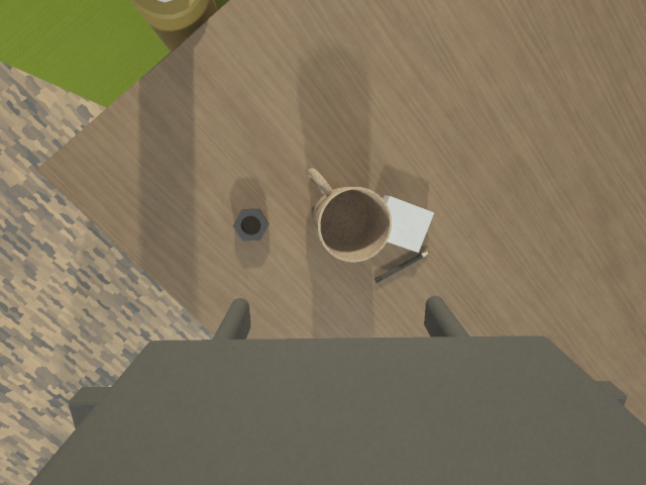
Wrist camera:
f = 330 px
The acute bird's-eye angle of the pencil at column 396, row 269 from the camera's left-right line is 27 deg.
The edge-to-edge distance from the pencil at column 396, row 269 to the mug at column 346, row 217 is 0.061m.
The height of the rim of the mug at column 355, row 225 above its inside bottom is 0.079m.
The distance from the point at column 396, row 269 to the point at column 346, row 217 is 0.103m.
